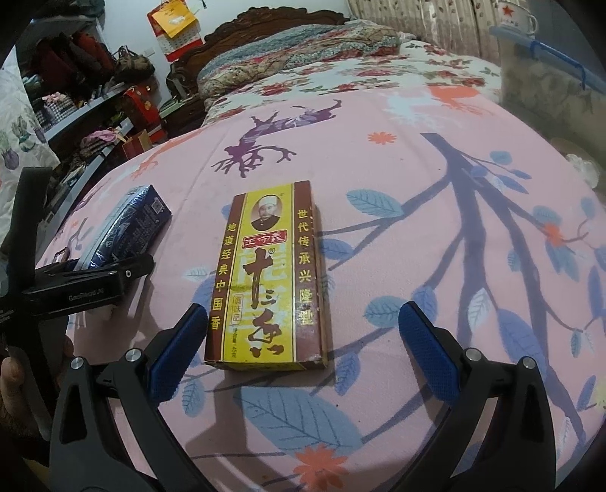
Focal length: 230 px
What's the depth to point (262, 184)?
roughly 22.1 cm
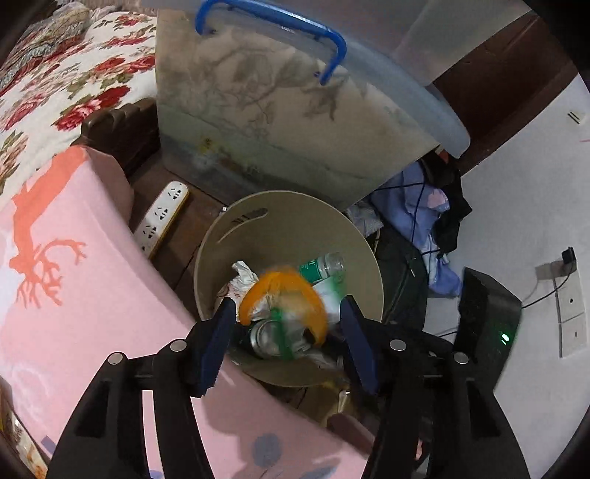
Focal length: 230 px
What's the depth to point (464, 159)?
roughly 74.0 cm
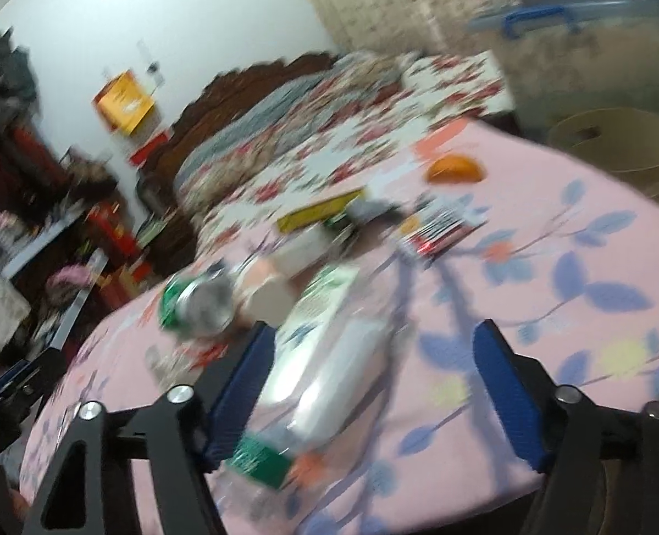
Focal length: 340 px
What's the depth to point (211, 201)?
roughly 152.5 cm
